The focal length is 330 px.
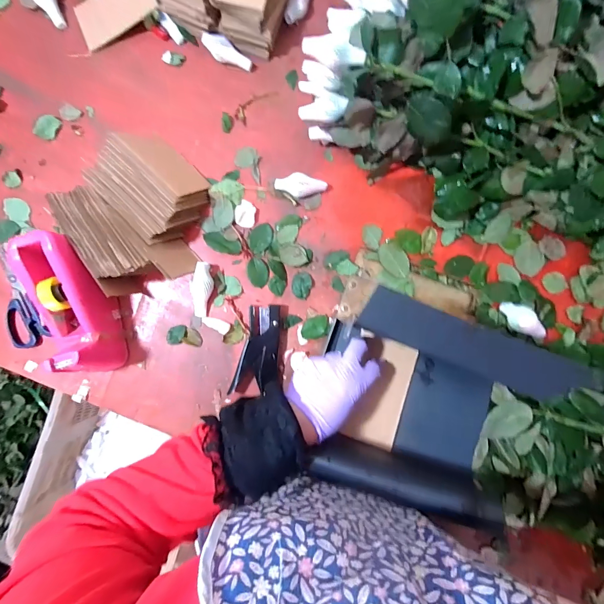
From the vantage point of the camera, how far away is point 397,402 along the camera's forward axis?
1.416 ft

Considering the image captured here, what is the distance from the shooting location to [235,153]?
0.54 metres

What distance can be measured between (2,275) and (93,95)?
0.33 metres

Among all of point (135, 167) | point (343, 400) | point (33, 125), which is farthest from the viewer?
point (33, 125)

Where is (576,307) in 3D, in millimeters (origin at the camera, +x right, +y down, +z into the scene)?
(437, 9, 524)

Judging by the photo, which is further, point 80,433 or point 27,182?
point 80,433

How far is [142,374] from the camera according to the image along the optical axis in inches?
20.48

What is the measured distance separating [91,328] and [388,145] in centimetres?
49.2

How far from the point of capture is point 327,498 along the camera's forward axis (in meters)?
0.31

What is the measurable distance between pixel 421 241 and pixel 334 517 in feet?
1.34

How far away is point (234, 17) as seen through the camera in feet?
1.61

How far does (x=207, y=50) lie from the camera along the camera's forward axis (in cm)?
53.9

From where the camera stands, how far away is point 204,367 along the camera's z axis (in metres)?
0.53

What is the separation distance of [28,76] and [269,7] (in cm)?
39.8

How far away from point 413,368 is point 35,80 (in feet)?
2.40

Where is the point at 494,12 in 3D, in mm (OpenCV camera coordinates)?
(241, -363, 413)

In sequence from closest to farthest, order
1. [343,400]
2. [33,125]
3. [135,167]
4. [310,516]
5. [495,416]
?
[310,516], [343,400], [495,416], [135,167], [33,125]

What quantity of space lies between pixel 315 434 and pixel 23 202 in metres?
0.58

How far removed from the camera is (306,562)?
22.0cm

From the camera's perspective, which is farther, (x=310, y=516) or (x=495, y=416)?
(x=495, y=416)

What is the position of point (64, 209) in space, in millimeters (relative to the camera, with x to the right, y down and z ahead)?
(-327, -127, 453)

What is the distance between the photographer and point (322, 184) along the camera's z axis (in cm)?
51.9

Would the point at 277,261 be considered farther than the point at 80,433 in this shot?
No
